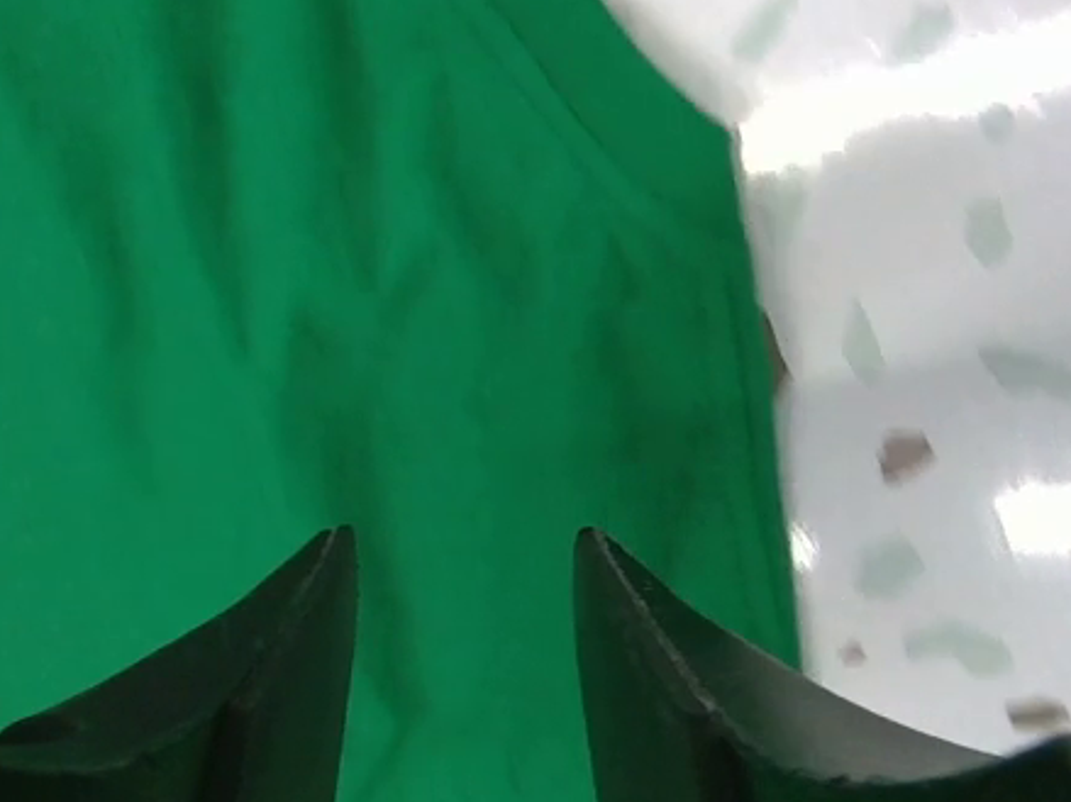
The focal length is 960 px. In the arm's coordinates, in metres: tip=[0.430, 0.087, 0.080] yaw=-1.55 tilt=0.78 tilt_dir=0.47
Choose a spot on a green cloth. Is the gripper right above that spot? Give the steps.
Green cloth: pixel (167, 205)
Where the gripper would land: (583, 468)
Gap right in the picture ~ -0.105 m
Gap up in the picture ~ 0.057 m
Picture right, in the arm's axes = (cos(yaw), sin(yaw)) = (cos(-1.55), sin(-1.55)) = (0.021, -1.000)
Picture up, in the arm's axes = (-sin(yaw), cos(yaw)) = (1.000, 0.021)
Move = gap right * picture right + gap up * picture up = -0.105 * (0.021, -1.000) + 0.057 * (1.000, 0.021) = (0.055, 0.106) m
New position = tip + move = (0.430, 0.087) + (0.055, 0.106) = (0.485, 0.193) m
Distance to move = sqrt(0.055**2 + 0.106**2) = 0.119 m
Lined up (within 0.02 m)? 0.119 >= 0.02, so no
